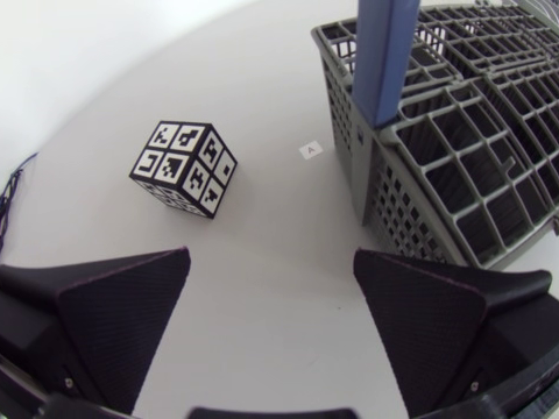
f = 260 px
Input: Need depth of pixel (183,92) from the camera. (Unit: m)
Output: approximately 0.318 m
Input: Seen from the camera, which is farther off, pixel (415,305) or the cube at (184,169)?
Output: the cube at (184,169)
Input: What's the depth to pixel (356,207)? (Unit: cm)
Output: approximately 18.4 cm
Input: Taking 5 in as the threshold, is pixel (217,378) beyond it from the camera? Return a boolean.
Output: true
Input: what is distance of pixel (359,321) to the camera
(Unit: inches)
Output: approximately 6.7 in
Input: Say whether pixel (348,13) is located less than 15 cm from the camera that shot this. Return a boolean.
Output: false
